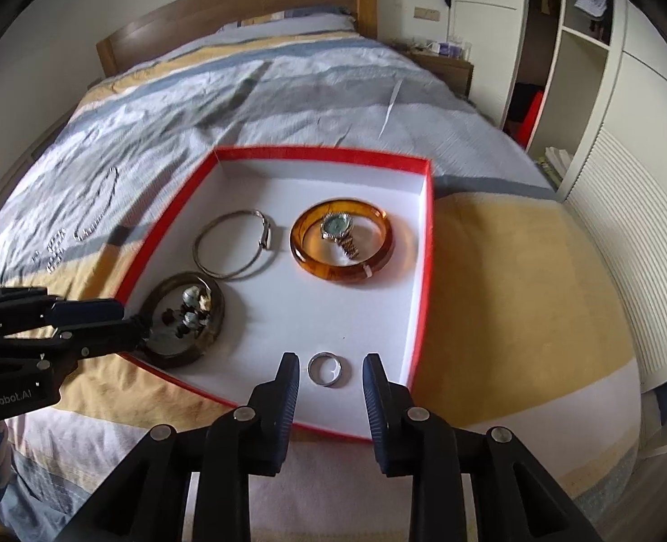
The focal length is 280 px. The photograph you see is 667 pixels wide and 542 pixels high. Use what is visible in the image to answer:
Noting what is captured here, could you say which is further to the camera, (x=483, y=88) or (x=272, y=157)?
(x=483, y=88)

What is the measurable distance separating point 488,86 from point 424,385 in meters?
1.577

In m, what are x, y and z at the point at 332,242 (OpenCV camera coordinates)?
(-0.001, -0.021, 0.202)

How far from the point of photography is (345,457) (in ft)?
0.401

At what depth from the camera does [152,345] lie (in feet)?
0.539

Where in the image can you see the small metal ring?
(325, 369)

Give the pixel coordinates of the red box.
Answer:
[423, 271]

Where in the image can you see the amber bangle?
(341, 247)

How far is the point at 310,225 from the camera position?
8.29 inches

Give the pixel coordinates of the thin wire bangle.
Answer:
(234,247)

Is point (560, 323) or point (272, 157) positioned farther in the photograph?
point (272, 157)

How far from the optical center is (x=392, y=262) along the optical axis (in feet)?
0.647

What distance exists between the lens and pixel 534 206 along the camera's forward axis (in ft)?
0.699

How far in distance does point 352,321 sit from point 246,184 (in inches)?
6.84

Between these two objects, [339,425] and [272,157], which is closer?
[339,425]

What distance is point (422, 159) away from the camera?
0.672 ft

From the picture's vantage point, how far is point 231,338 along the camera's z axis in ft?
0.569

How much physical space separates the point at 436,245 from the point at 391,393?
134 millimetres

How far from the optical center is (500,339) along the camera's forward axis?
15.1cm

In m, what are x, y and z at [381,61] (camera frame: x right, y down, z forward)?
(0.116, -0.516, 0.534)

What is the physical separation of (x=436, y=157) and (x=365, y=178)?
0.085 metres
